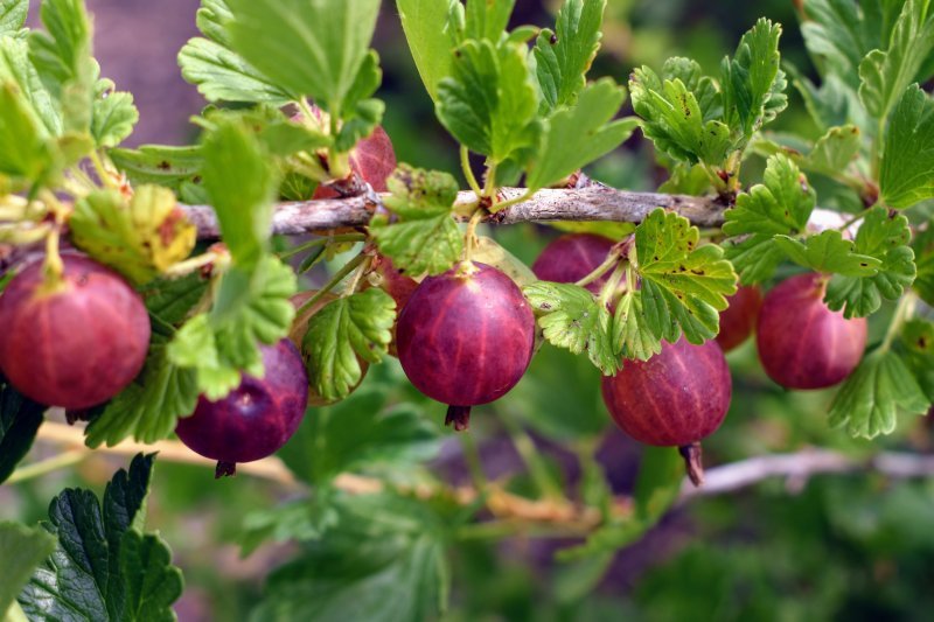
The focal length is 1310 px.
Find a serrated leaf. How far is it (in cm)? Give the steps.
Pixel: (239, 189)
Endpoints: (227, 120), (252, 265)
Apparent span = sqrt((252 - 227)^2 + (265 - 120)^2) = 147 px
Actual span: about 1.7 cm
Depth = focal length * actual span / apparent span = 1310 * 1.7 / 147 = 15.1 cm
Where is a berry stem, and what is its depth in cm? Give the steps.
Pixel: (332, 282)
Endpoints: (295, 315), (363, 254)
Apparent span = sqrt((363 - 295)^2 + (315 - 254)^2) = 91 px
Actual span: about 1.3 cm
Depth = focal length * actual span / apparent span = 1310 * 1.3 / 91 = 18.7 cm
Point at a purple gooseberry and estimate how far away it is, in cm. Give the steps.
Pixel: (466, 337)
Endpoints: (446, 421), (485, 264)
Apparent span = sqrt((485 - 446)^2 + (421 - 264)^2) = 162 px
Actual span: about 2.1 cm
Depth = focal length * actual span / apparent span = 1310 * 2.1 / 162 = 17.0 cm
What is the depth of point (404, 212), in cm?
16.5
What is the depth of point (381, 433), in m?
0.27
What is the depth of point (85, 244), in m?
0.16
